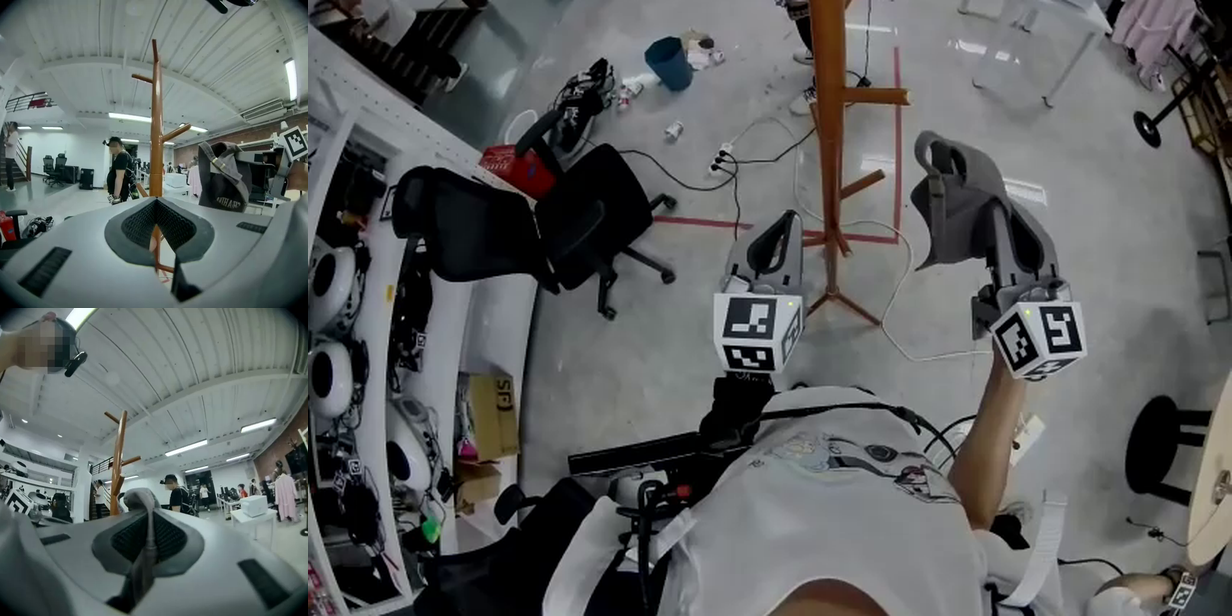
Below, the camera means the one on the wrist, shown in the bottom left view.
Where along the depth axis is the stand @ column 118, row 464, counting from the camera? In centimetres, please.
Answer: 30.9 centimetres.
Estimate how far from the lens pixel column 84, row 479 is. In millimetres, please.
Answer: 1690 millimetres.
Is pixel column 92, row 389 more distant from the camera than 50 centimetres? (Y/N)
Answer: Y.
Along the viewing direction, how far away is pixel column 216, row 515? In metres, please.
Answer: 3.146 metres.
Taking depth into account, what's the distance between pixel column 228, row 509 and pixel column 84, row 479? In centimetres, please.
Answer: 457.3 centimetres.
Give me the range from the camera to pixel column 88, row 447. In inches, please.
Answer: 77.8 inches.
